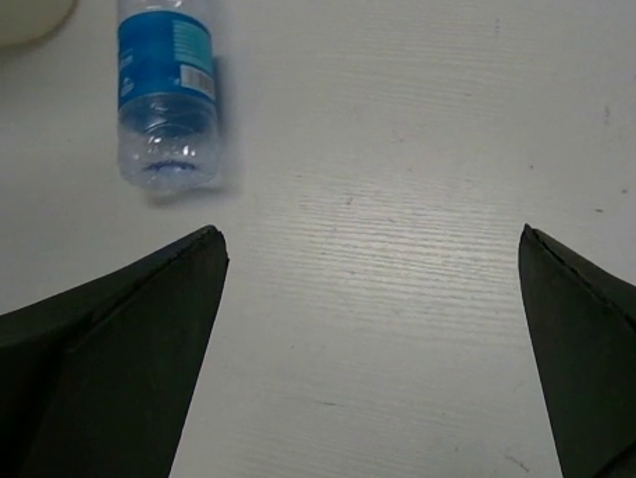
- Would rotating the camera to the left push the bottle @ (169, 137) further from the centre of view?
= no
- Suppose the bottle @ (169, 137) is slid to the right in the camera's view while the gripper stays still. Relative to the gripper, is the bottle @ (169, 137) moving away from it or toward it?
= toward it
